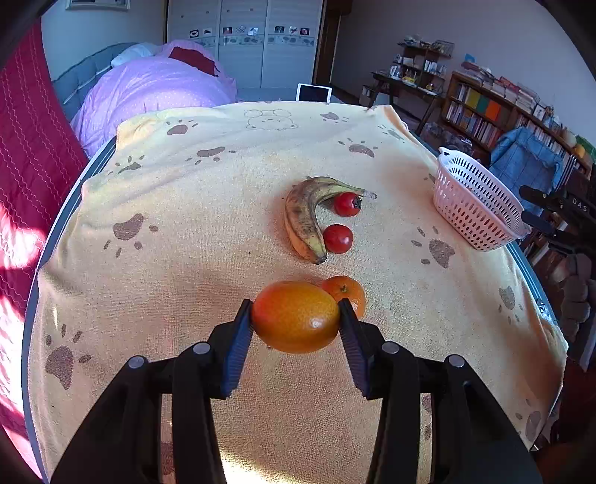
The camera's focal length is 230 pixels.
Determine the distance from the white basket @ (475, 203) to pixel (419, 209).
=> about 8.7 cm
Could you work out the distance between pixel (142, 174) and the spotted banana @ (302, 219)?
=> about 24.3 cm
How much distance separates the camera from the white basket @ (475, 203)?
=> about 20.7 cm
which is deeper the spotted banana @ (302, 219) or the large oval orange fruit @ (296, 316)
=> the spotted banana
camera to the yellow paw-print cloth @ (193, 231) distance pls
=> about 21.6 cm
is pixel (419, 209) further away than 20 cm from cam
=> yep
